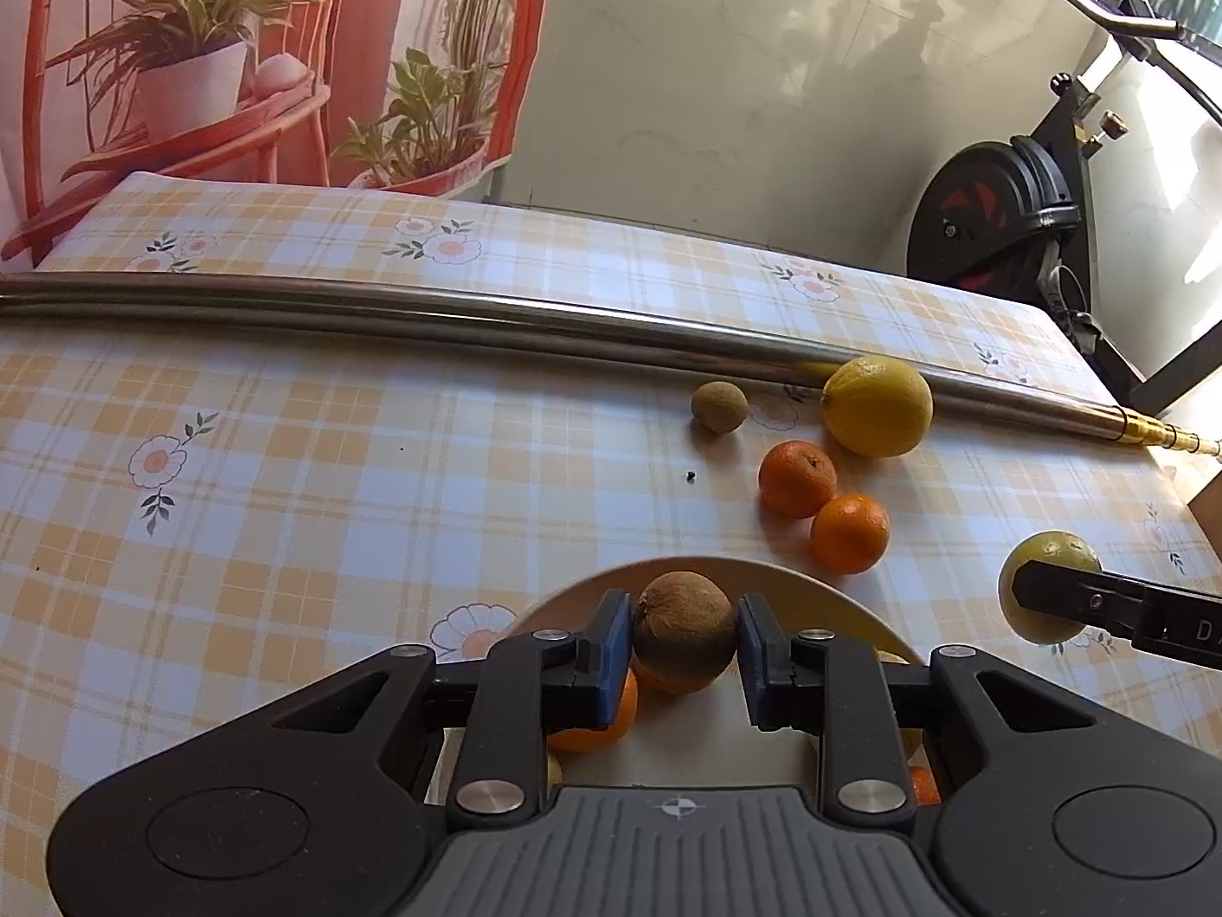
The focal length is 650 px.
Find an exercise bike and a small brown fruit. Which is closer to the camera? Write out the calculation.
Exercise bike: pixel (1022, 222), depth ~ 104.8 cm
Small brown fruit: pixel (717, 405), depth ~ 32.6 cm
Depths: 32.6 < 104.8
Closer to the camera: small brown fruit
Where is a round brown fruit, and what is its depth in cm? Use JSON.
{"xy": [683, 626], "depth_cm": 12.9}
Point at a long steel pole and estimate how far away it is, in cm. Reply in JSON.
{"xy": [432, 309], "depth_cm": 31.0}
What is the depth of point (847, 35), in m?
1.182
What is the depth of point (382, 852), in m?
0.048
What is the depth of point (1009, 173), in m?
1.114
